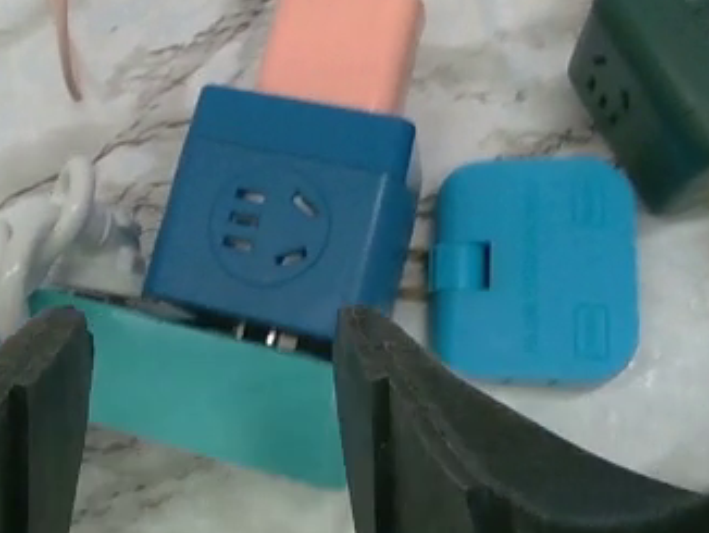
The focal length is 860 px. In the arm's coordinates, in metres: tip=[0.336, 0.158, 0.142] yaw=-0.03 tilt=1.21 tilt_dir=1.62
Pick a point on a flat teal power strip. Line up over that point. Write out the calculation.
Flat teal power strip: at (242, 399)
Going straight down, the gripper lands at: (284, 385)
Error right in the picture ≈ -0.011 m
Error up in the picture ≈ -0.003 m
Picture right, in the arm's axes = (cos(yaw), sin(yaw)) = (cos(-0.03), sin(-0.03)) = (1.000, -0.030)
Picture up, in the arm's axes = (-sin(yaw), cos(yaw)) = (0.030, 1.000)
Move = error right × picture right + error up × picture up = -0.011 × (1.000, -0.030) + (-0.003) × (0.030, 1.000) = (-0.011, -0.003) m
Goal = tip + move = (0.336, 0.158) + (-0.011, -0.003) = (0.325, 0.155) m
Length of the move = √((-0.011)² + (-0.003)²) = 0.011 m
Already lined up (within 0.02 m)? 0.011 < 0.02, so yes
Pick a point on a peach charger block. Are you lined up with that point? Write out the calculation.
Peach charger block: at (344, 40)
Going straight down, the gripper lands at: (284, 385)
Error right in the picture ≈ 0.020 m
Error up in the picture ≈ 0.093 m
Picture right, in the arm's axes = (cos(yaw), sin(yaw)) = (cos(-0.03), sin(-0.03)) = (1.000, -0.030)
Picture up, in the arm's axes = (-sin(yaw), cos(yaw)) = (0.030, 1.000)
Move = error right × picture right + error up × picture up = 0.020 × (1.000, -0.030) + 0.093 × (0.030, 1.000) = (0.023, 0.092) m
Goal = tip + move = (0.336, 0.158) + (0.023, 0.092) = (0.359, 0.250) m
Length of the move = √(0.023² + 0.092²) = 0.095 m
Lined up (within 0.02 m)? 0.095 ≥ 0.02, so no
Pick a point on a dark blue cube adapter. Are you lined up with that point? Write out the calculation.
Dark blue cube adapter: at (281, 209)
Going straight down, the gripper lands at: (284, 385)
Error right in the picture ≈ 0.003 m
Error up in the picture ≈ 0.042 m
Picture right, in the arm's axes = (cos(yaw), sin(yaw)) = (cos(-0.03), sin(-0.03)) = (1.000, -0.030)
Picture up, in the arm's axes = (-sin(yaw), cos(yaw)) = (0.030, 1.000)
Move = error right × picture right + error up × picture up = 0.003 × (1.000, -0.030) + 0.042 × (0.030, 1.000) = (0.004, 0.042) m
Goal = tip + move = (0.336, 0.158) + (0.004, 0.042) = (0.340, 0.200) m
Length of the move = √(0.004² + 0.042²) = 0.042 m
Lined up (within 0.02 m)? 0.042 ≥ 0.02, so no
